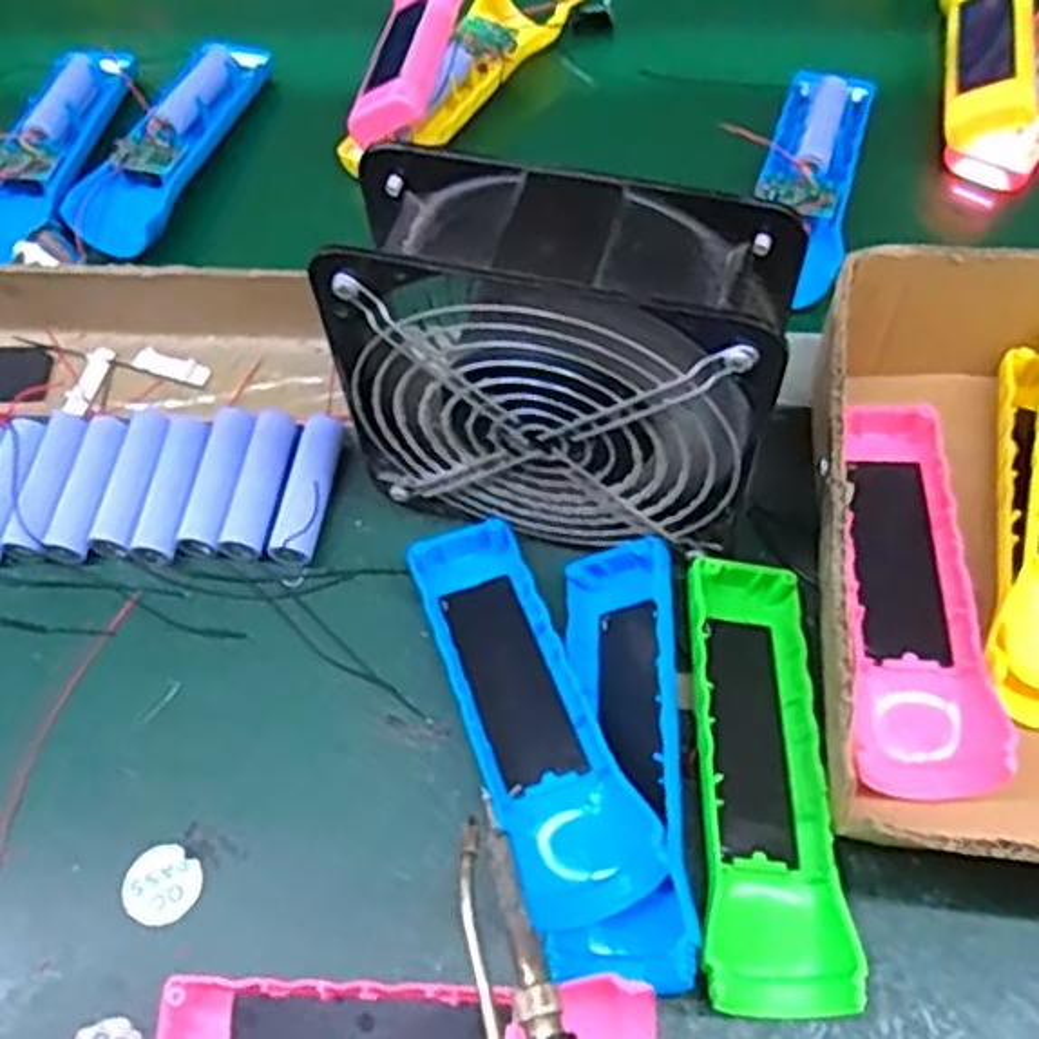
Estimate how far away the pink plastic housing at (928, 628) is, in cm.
38.6
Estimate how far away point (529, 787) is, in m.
0.362
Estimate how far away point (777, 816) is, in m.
0.350
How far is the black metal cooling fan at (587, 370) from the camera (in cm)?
37.5
